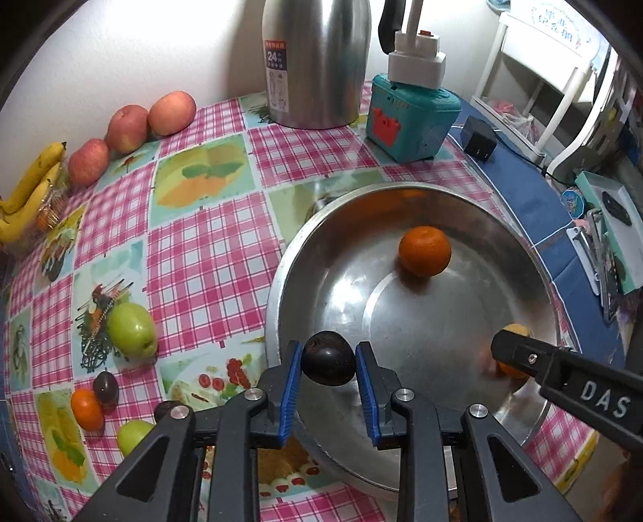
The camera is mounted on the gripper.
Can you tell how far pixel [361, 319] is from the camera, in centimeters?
17.3 cm

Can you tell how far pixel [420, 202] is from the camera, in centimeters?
19.1 cm

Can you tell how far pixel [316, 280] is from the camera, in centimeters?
17.0 cm

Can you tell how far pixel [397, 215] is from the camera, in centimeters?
19.4 cm

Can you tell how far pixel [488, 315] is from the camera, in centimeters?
17.8 cm

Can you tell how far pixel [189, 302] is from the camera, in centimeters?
17.1 cm

